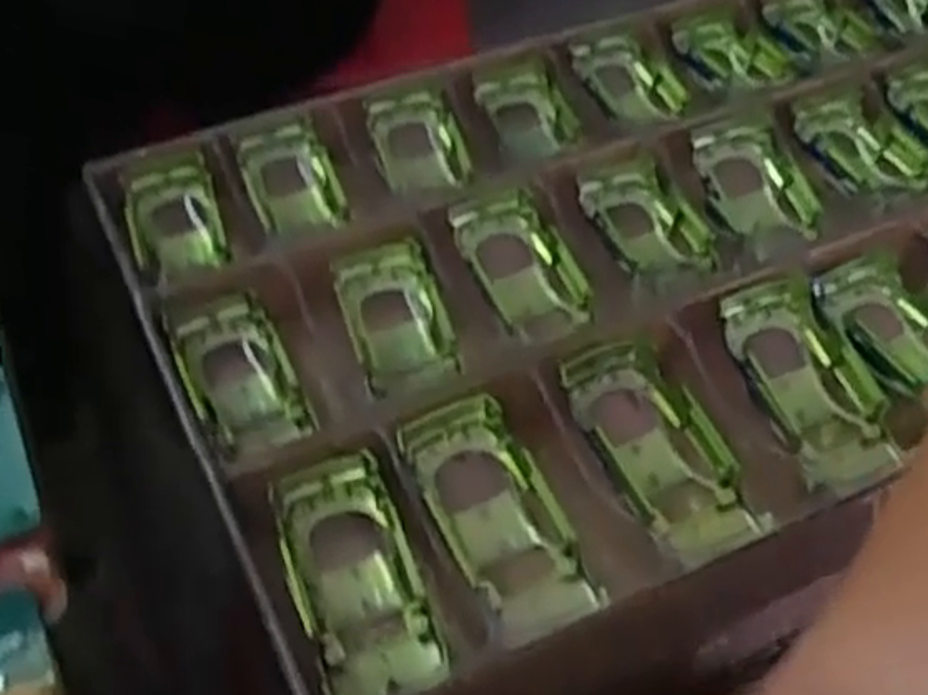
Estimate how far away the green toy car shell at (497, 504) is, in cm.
52.9
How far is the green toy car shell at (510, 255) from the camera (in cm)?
66.1
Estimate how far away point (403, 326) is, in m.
0.62
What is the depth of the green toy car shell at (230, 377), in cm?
61.1
